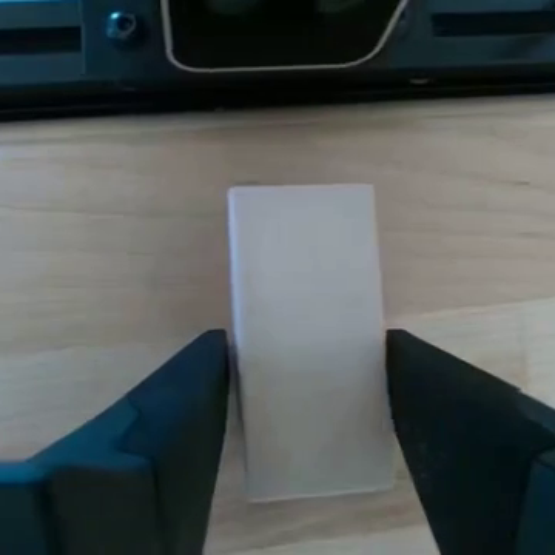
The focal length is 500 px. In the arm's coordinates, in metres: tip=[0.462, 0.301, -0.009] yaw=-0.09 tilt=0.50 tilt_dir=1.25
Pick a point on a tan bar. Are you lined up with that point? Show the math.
Tan bar: pixel (304, 333)
Where the gripper would land: (305, 363)
Error right in the picture ≈ -0.004 m
Error up in the picture ≈ 0.007 m
Picture right, in the arm's axes = (cos(yaw), sin(yaw)) = (cos(-0.09), sin(-0.09)) = (0.996, -0.090)
Picture up, in the arm's axes = (-sin(yaw), cos(yaw)) = (0.090, 0.996)
Move = error right · picture right + error up · picture up = -0.004 · (0.996, -0.090) + 0.007 · (0.090, 0.996) = (-0.003, 0.007) m
Target = tip + move = (0.462, 0.301) + (-0.003, 0.007) = (0.459, 0.308) m
Length of the move = √((-0.003)² + 0.007²) = 0.008 m
Lined up (within 0.02 m)? 0.008 < 0.02, so yes
